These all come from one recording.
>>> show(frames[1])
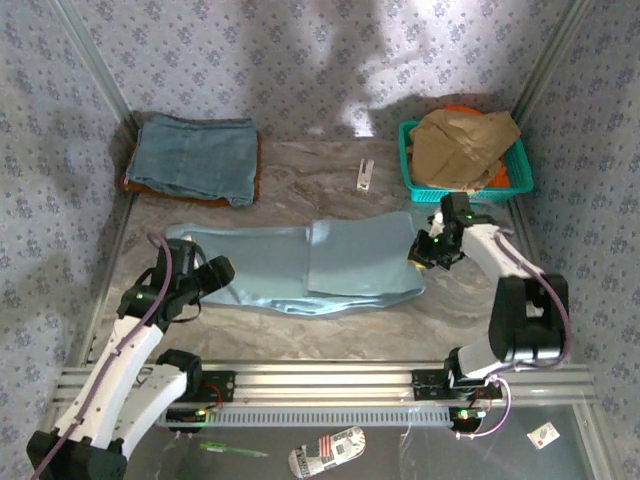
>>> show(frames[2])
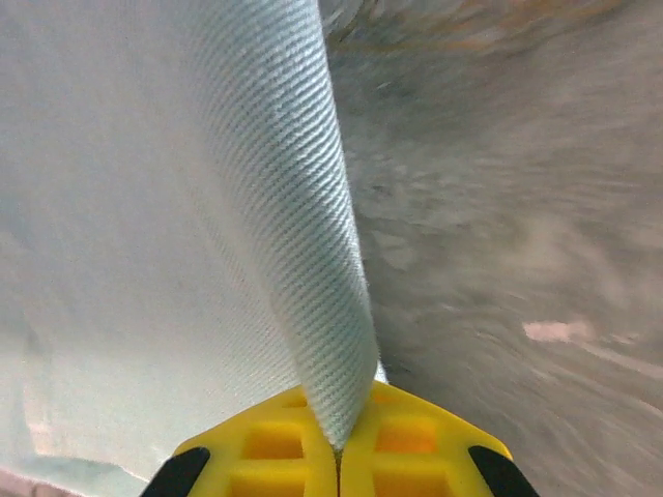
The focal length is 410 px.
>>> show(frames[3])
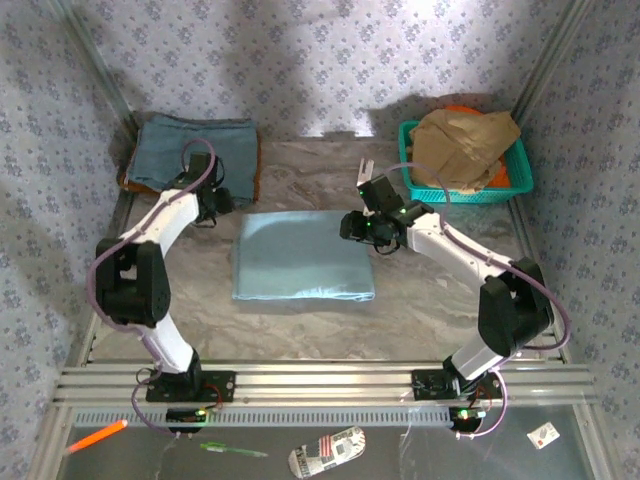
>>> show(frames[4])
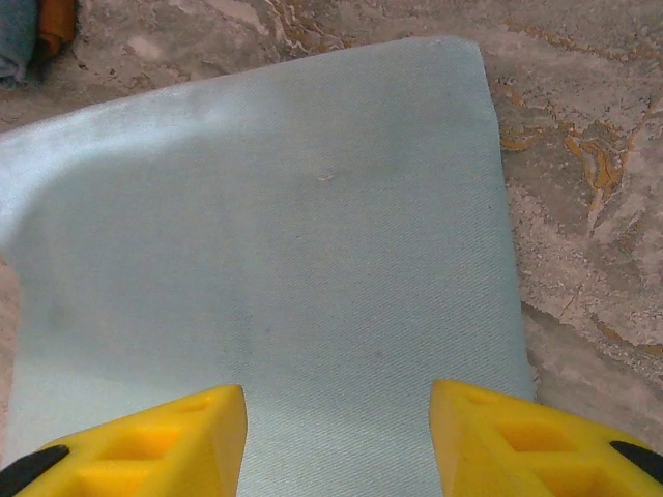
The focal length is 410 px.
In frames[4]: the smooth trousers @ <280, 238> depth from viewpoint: 221 mm
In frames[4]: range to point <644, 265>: 174 mm
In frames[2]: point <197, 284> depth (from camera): 176 mm
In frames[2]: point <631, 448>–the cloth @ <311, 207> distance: 130 mm
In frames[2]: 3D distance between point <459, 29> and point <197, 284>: 137 mm
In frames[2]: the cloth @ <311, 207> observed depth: 74 mm
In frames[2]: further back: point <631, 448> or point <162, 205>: Point <162, 205>
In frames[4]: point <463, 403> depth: 78 mm
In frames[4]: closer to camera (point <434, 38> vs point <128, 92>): Point <434, 38>
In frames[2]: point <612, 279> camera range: 111 mm
